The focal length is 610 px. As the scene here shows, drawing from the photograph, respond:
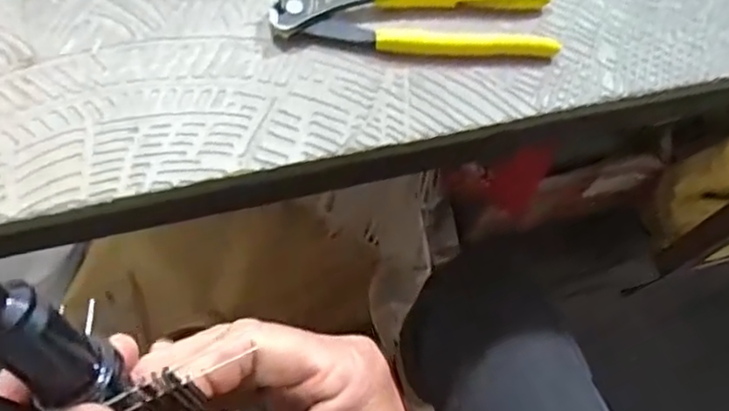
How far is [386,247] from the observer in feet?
3.213

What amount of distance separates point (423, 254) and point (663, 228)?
0.416 metres

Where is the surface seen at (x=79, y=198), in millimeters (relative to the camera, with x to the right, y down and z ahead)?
(-144, -3, 304)

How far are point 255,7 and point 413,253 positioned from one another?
67.5cm

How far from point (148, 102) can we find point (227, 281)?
2.255ft

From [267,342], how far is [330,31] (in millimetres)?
215

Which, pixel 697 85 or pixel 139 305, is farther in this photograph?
pixel 139 305

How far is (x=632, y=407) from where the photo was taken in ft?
4.465

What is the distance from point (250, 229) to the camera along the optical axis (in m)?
0.982

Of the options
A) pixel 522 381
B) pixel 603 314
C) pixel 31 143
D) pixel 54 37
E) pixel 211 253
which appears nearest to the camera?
pixel 31 143

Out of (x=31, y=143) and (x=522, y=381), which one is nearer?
(x=31, y=143)

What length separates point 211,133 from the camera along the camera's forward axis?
32.5 cm

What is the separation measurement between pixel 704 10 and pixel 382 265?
65.6 cm

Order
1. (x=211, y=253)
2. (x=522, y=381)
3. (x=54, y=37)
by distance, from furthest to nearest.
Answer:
(x=211, y=253) > (x=522, y=381) > (x=54, y=37)

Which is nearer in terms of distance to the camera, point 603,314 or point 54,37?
point 54,37

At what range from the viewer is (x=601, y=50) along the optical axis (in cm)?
37.4

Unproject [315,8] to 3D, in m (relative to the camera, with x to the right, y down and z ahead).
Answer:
(-0.029, -0.115, 0.353)

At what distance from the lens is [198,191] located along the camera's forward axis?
0.315 metres

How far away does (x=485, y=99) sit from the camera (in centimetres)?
35.2

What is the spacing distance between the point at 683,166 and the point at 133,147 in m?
1.019

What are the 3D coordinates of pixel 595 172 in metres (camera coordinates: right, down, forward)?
(0.388, -0.056, 1.047)

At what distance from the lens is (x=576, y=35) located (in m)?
0.379

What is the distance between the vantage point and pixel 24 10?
354 millimetres
